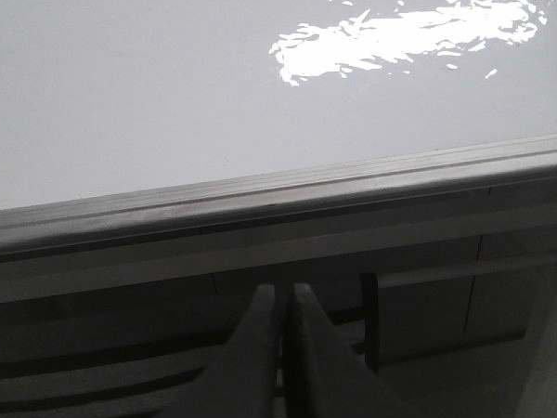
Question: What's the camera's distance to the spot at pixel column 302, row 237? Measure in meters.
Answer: 0.256m

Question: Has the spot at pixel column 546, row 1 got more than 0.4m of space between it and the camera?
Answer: no

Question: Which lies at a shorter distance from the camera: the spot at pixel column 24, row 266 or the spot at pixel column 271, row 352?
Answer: the spot at pixel column 271, row 352

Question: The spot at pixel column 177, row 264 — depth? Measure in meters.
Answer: 0.262m

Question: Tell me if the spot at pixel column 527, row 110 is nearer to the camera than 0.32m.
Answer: yes

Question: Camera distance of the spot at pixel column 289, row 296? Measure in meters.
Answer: 0.106m

